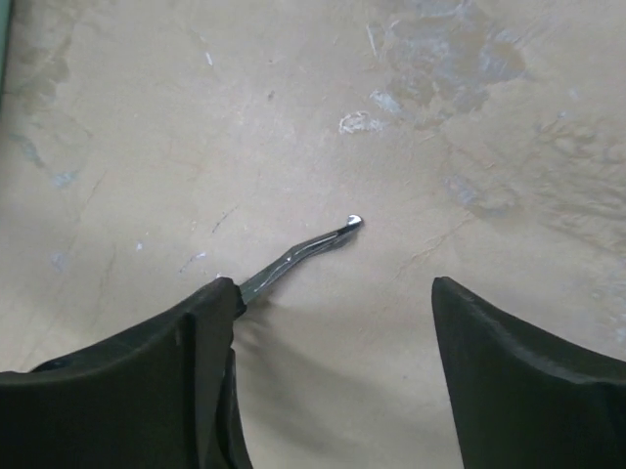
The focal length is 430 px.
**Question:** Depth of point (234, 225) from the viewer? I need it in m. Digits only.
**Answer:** 0.313

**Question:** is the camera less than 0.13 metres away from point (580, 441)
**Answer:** yes

